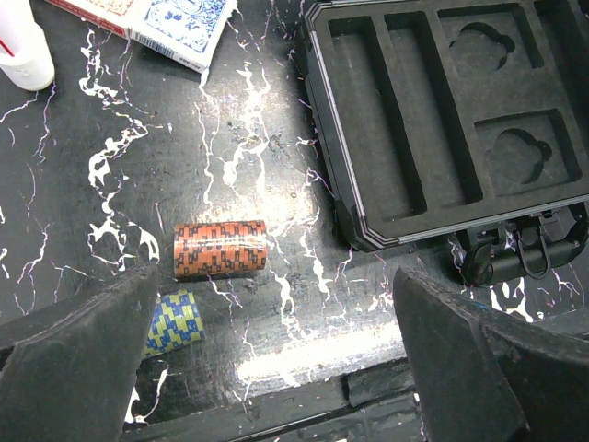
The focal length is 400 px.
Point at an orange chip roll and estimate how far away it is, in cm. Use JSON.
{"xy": [222, 250], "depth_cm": 29.1}
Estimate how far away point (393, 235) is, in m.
0.299
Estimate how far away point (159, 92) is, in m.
0.340
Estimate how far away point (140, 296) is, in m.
0.131
